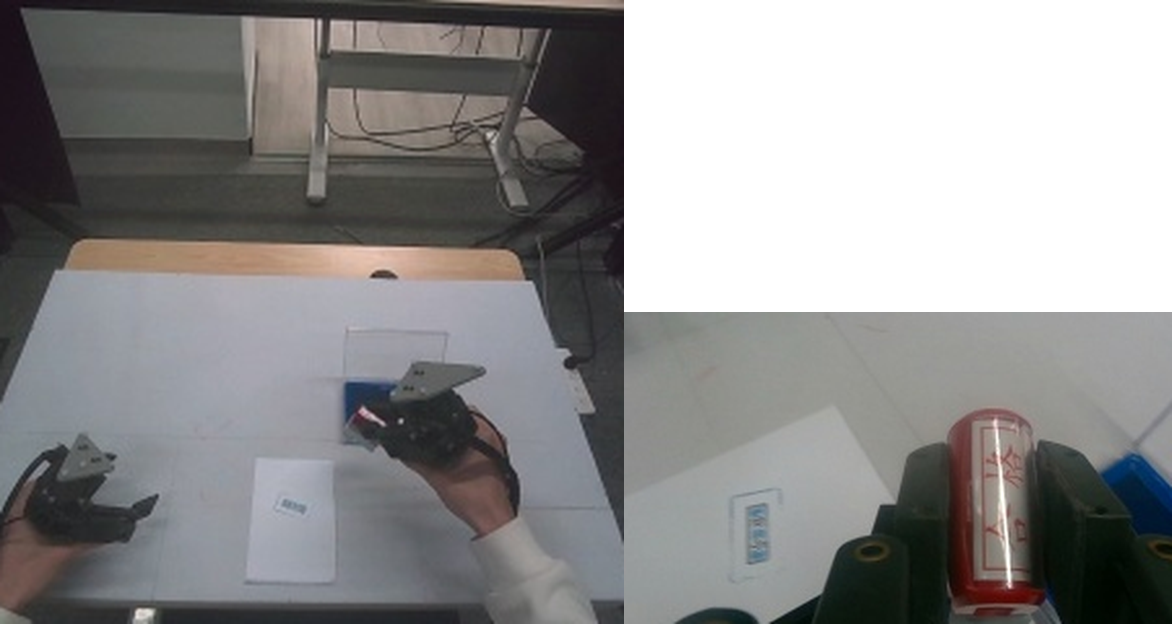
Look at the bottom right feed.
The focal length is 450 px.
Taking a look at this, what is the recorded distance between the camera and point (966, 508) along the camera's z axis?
0.301 ft

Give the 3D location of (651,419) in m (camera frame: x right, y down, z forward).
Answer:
(-0.133, -0.027, 0.259)

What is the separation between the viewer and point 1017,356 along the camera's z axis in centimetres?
26.7

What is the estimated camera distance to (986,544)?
0.285ft

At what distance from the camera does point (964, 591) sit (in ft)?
0.280

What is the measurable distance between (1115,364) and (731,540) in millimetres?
236

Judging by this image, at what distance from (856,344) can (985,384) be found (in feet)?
0.280

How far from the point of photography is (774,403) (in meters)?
0.260

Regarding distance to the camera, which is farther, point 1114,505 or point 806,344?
point 806,344

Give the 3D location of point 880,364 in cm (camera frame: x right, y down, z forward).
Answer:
(-1.0, -6.3, 27.0)

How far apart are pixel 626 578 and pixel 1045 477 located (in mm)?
198

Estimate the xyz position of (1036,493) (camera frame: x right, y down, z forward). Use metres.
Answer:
(0.030, 0.006, 0.093)

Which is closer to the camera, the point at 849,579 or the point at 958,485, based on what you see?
the point at 849,579

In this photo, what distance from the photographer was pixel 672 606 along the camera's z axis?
7.99 inches

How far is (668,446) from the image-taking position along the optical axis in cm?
24.9

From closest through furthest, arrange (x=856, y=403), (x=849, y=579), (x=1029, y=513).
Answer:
(x=849, y=579)
(x=1029, y=513)
(x=856, y=403)

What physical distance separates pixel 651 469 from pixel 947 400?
0.519 feet

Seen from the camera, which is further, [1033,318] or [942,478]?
[1033,318]

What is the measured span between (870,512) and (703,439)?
4.02 inches

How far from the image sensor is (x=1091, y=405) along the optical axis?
0.244 metres

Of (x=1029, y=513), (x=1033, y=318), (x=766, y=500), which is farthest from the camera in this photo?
(x=1033, y=318)

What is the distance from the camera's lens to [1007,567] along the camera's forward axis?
85 millimetres
